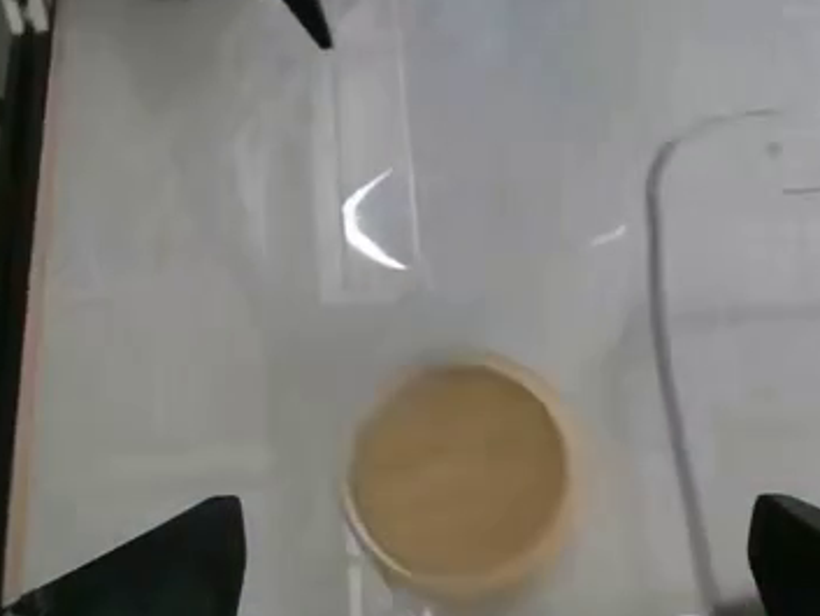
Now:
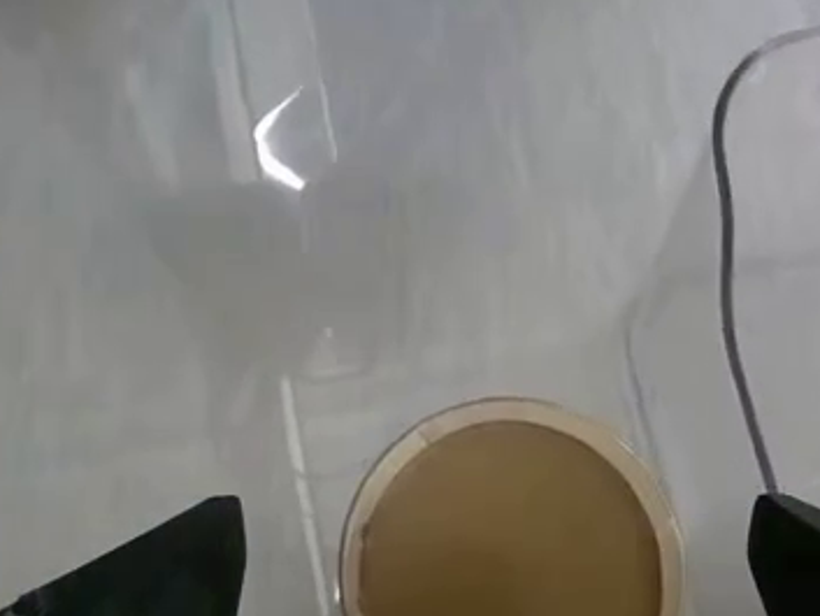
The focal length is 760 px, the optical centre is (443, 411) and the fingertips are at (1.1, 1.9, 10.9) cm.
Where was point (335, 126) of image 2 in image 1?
[418, 202]
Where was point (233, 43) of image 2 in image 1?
[333, 132]
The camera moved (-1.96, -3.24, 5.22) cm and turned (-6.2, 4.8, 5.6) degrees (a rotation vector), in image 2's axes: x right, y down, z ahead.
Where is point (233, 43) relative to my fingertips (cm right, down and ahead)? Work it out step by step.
Same point in image 1: (333, 132)
Lens distortion: too large to triangulate
Depth: about 28.1 cm
Right of the camera = (x - centre x) * depth / focal length = (233 - 443) * 28.1 / 760 = -7.8 cm
Down from the camera = (y - centre y) * depth / focal length = (43 - 411) * 28.1 / 760 = -13.6 cm
Offset = (right, down, depth) - fingertips = (-7.8, -13.6, 28.1) - (1.1, 1.9, 10.9) = (-8.9, -15.5, 17.2) cm
Would the fingertips close on that exact spot? no
